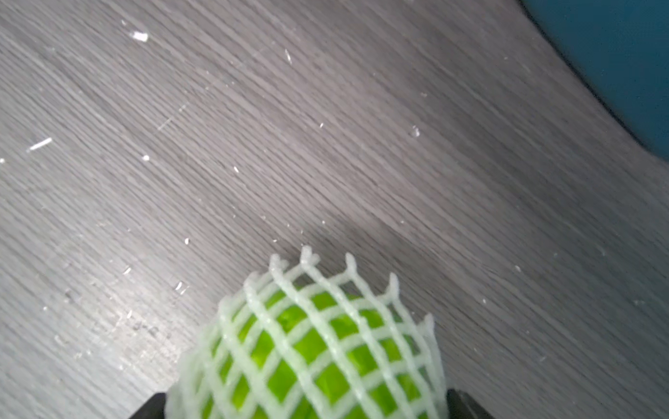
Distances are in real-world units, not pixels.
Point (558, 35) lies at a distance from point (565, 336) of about 4 inches.
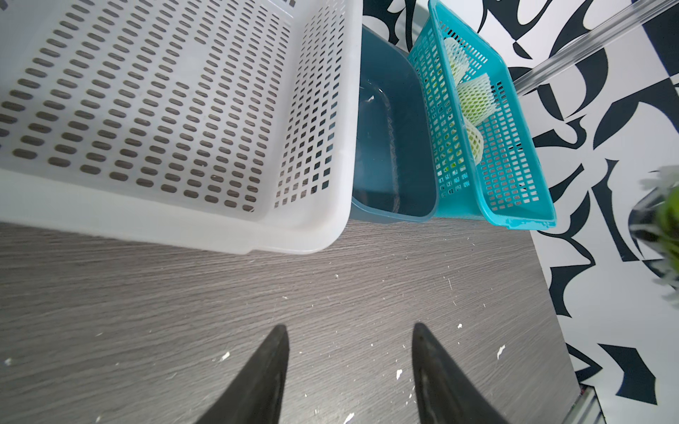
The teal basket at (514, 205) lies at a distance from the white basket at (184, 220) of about 21 inches.
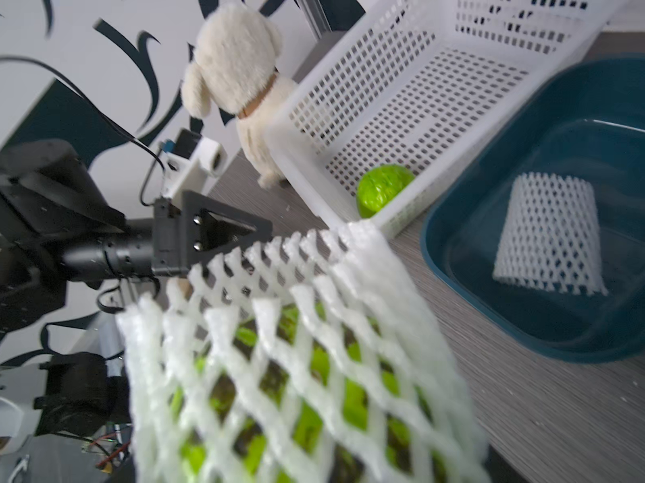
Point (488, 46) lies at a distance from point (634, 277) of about 12 inches.
